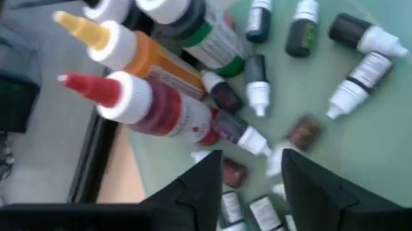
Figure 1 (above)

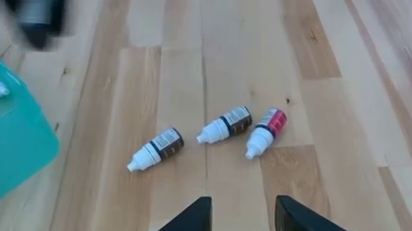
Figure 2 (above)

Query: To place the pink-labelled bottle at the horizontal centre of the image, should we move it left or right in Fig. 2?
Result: Left.
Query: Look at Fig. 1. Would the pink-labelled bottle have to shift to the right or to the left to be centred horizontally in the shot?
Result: Right.
